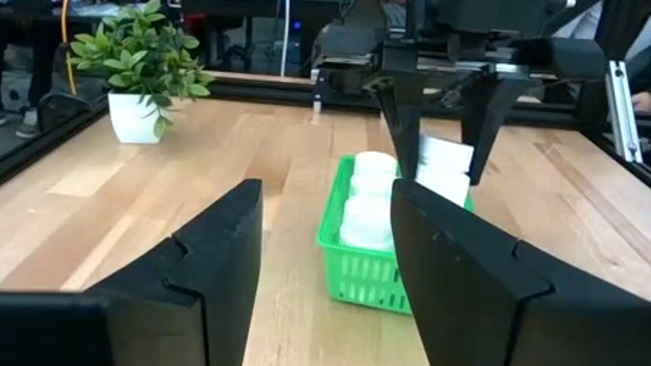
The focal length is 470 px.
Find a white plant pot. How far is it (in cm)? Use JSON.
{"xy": [134, 115], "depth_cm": 57.9}
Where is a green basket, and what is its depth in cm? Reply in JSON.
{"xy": [362, 271], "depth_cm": 32.5}
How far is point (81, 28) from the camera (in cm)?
230.7
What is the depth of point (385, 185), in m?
0.371
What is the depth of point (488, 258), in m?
0.067
